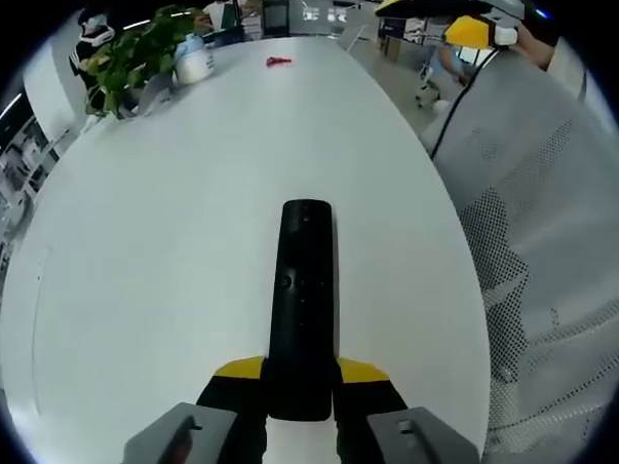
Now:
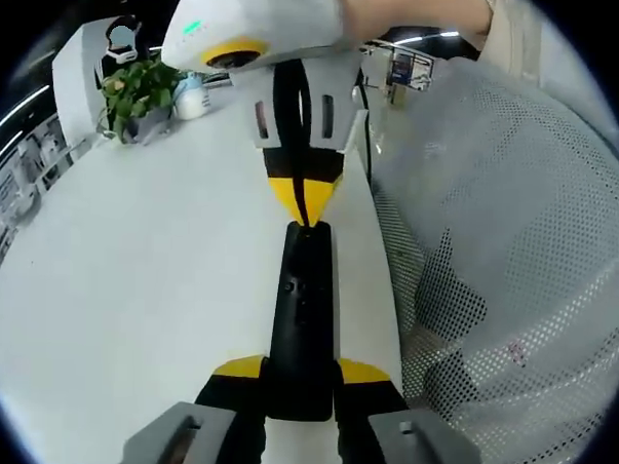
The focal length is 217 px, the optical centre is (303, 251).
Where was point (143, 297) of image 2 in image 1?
[225, 304]
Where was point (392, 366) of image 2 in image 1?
[481, 329]
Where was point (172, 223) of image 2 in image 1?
[231, 203]
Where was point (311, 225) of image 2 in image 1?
moved
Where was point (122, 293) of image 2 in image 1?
[189, 304]
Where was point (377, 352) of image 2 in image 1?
[471, 319]
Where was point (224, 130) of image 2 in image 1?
[244, 91]
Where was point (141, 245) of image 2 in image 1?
[194, 236]
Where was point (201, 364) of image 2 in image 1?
hidden
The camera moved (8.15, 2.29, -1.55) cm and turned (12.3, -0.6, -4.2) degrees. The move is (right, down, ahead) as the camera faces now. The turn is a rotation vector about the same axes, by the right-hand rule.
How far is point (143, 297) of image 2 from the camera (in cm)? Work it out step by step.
Same point in image 1: (225, 304)
Lens distortion: too large to triangulate
Estimated depth ≈ 14.6 cm
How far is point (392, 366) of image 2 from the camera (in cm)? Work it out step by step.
Same point in image 1: (481, 329)
Lens distortion: too large to triangulate
Estimated depth ≈ 12.1 cm
